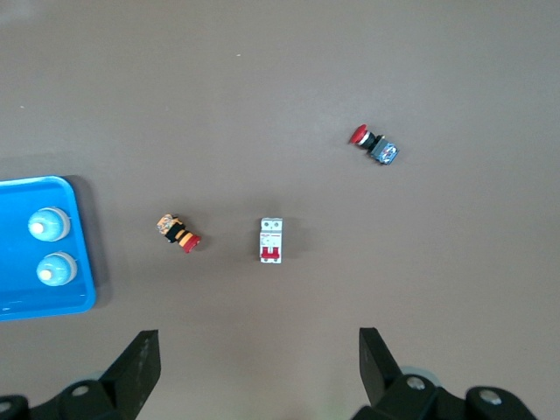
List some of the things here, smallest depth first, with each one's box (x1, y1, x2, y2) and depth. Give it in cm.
white circuit breaker: [260, 218, 283, 263], 59.0 cm
light blue bottle: [28, 207, 70, 242], 59.1 cm
light blue bottle: [37, 251, 77, 286], 62.2 cm
blue tray: [0, 176, 96, 321], 66.8 cm

